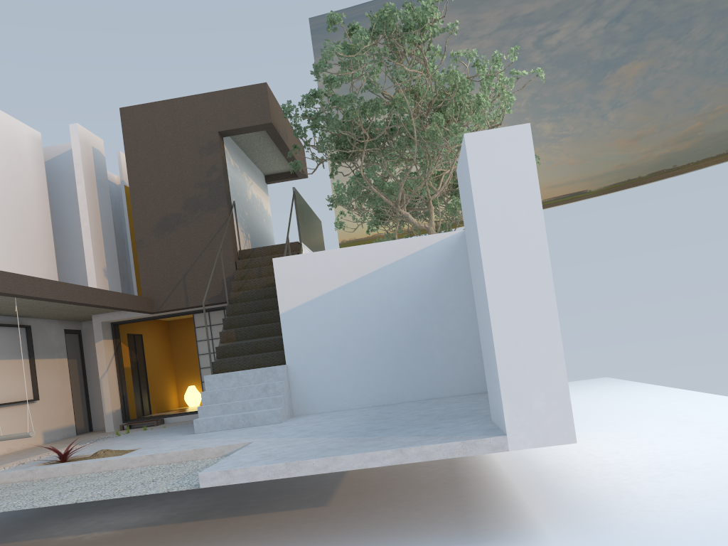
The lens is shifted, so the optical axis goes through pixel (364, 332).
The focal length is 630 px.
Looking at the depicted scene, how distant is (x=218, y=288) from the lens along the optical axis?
11110 millimetres

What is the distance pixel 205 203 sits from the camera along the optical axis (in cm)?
1117

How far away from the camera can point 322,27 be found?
23.6 meters

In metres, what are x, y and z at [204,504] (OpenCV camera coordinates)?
(-1.86, 2.01, 7.31)

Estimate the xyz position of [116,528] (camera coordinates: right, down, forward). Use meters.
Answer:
(-2.63, 2.09, 6.67)

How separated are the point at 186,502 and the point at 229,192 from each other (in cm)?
601

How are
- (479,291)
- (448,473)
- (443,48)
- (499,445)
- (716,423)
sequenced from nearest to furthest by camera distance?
(499,445) → (479,291) → (448,473) → (716,423) → (443,48)

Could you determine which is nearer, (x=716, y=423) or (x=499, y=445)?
(x=499, y=445)

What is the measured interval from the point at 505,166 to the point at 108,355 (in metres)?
9.32

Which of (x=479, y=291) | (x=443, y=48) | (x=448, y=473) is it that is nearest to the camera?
(x=479, y=291)

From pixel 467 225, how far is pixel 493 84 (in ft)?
20.0

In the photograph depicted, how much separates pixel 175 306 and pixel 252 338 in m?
2.38

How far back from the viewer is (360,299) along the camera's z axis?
8.74 metres

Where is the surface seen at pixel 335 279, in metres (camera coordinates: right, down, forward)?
(-0.39, -0.73, 8.77)

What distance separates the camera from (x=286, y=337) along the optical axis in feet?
28.9

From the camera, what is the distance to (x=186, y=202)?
11202 mm

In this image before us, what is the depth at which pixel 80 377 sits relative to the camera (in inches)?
484

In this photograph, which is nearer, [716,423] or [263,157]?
[716,423]

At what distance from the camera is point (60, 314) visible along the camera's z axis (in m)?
10.9

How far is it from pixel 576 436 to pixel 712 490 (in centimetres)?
340

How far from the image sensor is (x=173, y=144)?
11.3 m

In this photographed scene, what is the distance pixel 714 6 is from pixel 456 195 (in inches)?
360

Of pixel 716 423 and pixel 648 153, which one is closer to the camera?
pixel 716 423
